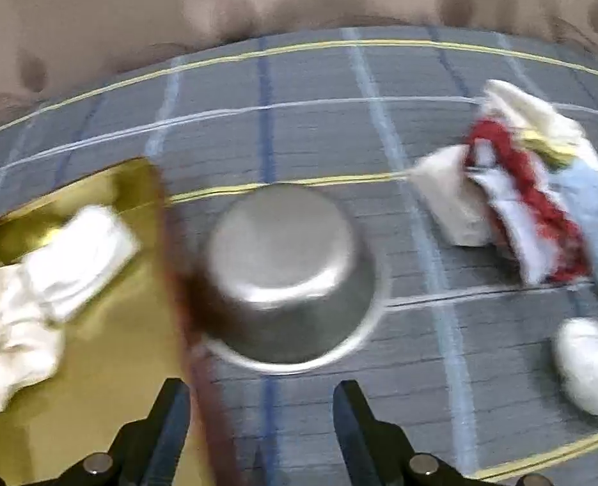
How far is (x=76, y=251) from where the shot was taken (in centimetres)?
23.3

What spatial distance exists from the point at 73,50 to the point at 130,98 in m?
0.129

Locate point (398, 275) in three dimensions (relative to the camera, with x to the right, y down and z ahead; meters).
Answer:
(0.063, 0.020, 0.242)

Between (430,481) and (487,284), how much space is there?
7.52 inches

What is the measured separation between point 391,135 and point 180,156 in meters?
0.184

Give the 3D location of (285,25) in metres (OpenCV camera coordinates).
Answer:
(-0.010, -0.269, 0.430)

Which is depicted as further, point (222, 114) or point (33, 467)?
point (222, 114)

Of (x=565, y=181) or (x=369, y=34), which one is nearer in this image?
(x=565, y=181)

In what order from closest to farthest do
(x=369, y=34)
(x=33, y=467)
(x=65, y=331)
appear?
(x=33, y=467)
(x=65, y=331)
(x=369, y=34)

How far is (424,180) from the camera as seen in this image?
26.7 cm

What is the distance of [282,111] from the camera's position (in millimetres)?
355

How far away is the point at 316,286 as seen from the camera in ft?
0.652

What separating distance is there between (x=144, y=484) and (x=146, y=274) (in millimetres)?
203

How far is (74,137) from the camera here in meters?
0.374

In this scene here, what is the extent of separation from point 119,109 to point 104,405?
1.077 feet

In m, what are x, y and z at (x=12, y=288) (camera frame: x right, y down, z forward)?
(-0.195, 0.027, 0.215)

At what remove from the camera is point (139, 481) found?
65 millimetres

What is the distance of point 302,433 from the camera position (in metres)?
0.185

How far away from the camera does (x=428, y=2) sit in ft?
1.362

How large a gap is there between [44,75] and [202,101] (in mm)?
265

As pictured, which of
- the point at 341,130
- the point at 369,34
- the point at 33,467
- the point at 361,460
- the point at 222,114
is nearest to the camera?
the point at 361,460

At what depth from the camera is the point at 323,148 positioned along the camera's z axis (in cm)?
32.1

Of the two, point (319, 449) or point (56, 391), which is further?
point (56, 391)
